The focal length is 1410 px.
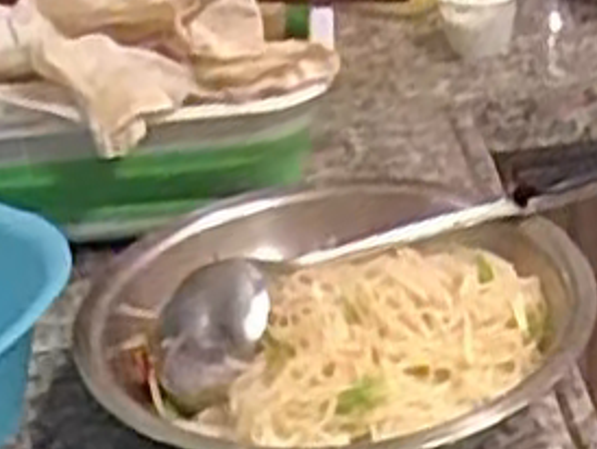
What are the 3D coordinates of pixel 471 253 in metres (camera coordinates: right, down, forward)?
(0.101, 0.017, 0.824)

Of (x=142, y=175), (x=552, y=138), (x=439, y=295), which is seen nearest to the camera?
(x=439, y=295)

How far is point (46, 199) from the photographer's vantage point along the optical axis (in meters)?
0.949

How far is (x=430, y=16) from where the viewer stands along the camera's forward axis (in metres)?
1.385

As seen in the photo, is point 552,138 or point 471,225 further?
point 552,138

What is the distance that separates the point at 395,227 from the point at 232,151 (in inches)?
6.73

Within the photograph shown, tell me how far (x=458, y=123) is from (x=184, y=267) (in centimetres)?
36.5

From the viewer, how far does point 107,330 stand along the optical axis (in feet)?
2.701

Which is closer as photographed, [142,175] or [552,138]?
[142,175]

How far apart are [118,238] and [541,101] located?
1.305 ft

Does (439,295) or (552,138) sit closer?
(439,295)

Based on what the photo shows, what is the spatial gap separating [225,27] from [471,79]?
333mm

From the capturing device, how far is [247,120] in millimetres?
935

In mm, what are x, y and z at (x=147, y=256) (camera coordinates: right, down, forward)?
(-92, 19, 863)

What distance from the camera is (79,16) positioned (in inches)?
38.06

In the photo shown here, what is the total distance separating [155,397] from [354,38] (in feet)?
1.925

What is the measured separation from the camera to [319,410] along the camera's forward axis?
70.8 centimetres

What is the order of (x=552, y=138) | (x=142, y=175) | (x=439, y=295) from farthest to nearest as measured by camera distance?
(x=552, y=138) > (x=142, y=175) > (x=439, y=295)

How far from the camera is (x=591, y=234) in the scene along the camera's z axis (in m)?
1.211

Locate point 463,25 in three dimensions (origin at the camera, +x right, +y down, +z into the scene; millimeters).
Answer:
(146, -177, 1267)

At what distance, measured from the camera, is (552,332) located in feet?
2.573

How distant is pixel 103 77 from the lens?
3.009ft

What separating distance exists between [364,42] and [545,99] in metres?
0.198
